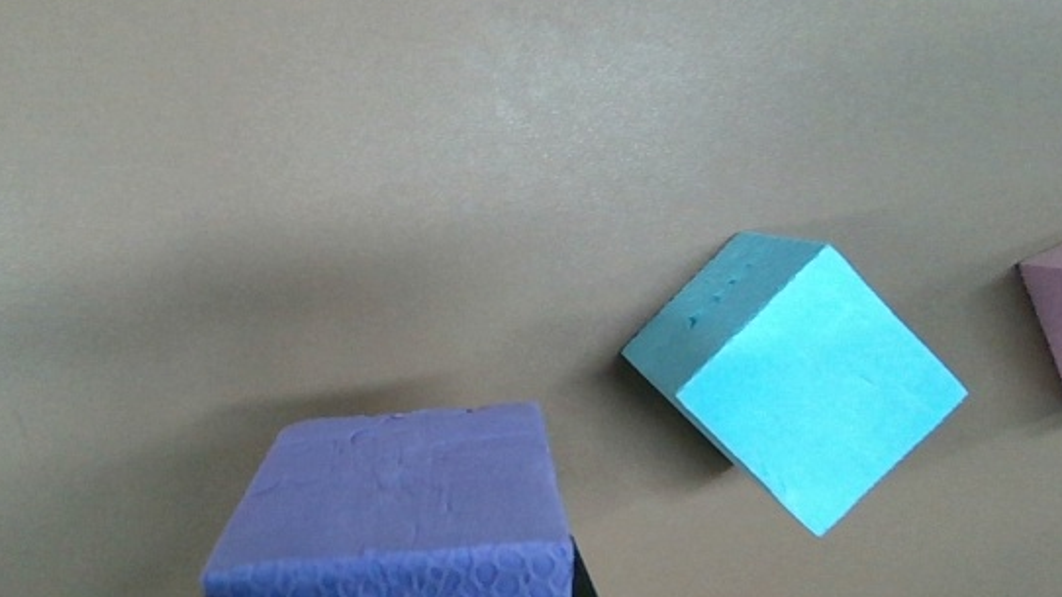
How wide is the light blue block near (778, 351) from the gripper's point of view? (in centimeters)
approximately 8.0 centimeters
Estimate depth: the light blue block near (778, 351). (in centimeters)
approximately 20.8 centimeters
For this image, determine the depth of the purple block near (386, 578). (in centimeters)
approximately 11.6 centimeters
